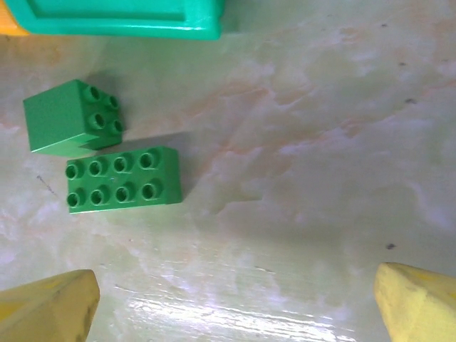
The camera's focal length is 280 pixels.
**Question:** To slide the green lego brick @ (141, 177) toward the centre of the photo, which side of it should you push on, right or left?
**Answer:** left

**Question:** With x increasing rightward, is the step dx from the green lego brick @ (141, 177) to the image centre positive?
**Answer:** yes

